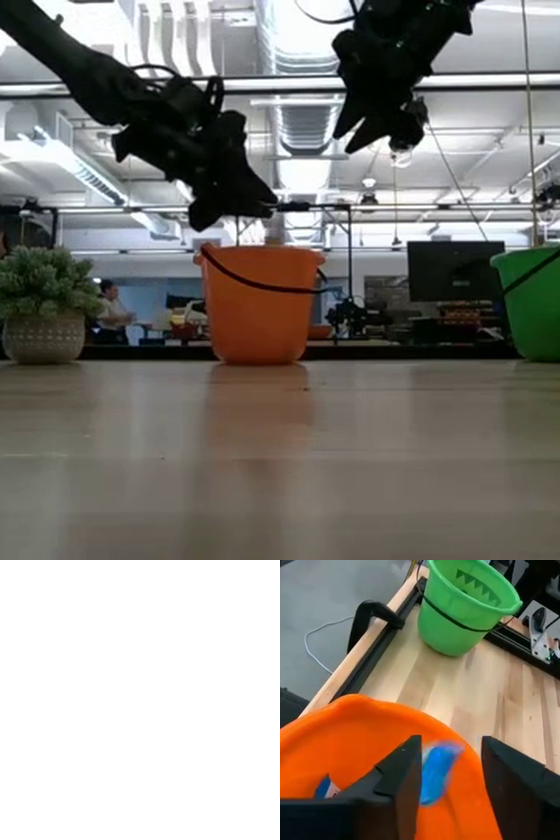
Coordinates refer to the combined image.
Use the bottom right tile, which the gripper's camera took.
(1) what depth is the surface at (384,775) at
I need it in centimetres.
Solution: 7.0 cm.
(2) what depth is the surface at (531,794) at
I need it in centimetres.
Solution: 6.4 cm.
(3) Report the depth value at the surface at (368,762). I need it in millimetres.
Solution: 223 mm.
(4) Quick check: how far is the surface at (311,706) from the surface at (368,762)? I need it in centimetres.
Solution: 12.9 cm.
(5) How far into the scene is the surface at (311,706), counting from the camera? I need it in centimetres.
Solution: 30.8 cm.
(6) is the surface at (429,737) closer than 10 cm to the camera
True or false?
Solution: False.
